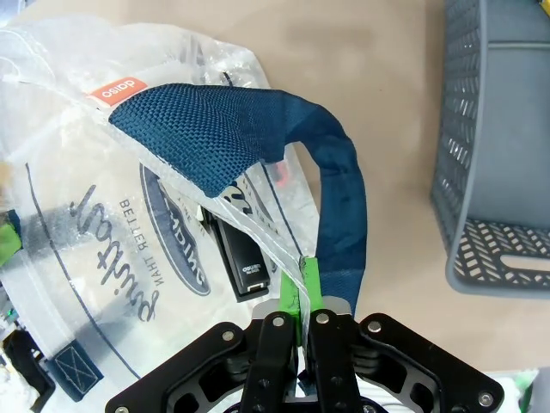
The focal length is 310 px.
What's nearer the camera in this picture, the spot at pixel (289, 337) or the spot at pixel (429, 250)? The spot at pixel (289, 337).
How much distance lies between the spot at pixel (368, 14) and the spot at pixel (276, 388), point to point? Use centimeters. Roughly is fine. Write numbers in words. Thirty-two centimetres.
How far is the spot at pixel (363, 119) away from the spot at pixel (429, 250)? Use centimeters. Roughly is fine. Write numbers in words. Sixteen centimetres.
